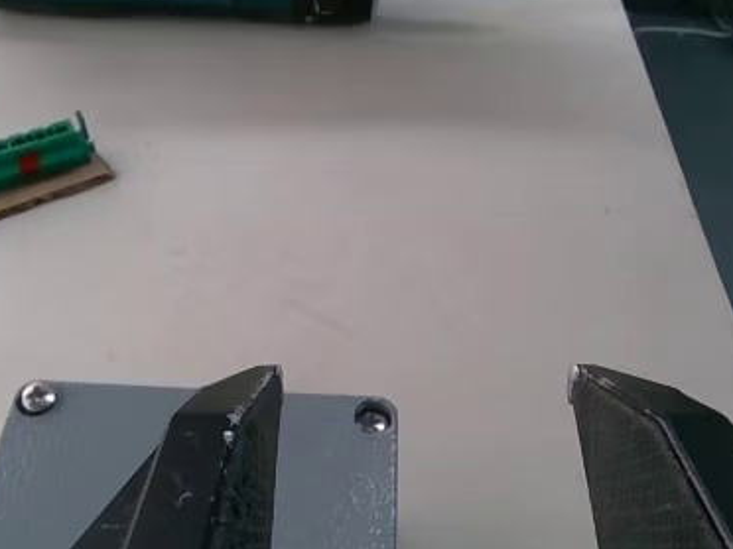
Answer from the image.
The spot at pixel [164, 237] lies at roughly 252 mm from the camera.
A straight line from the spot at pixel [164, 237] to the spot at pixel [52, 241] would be 36 mm long.
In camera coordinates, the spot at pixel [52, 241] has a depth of 249 mm.
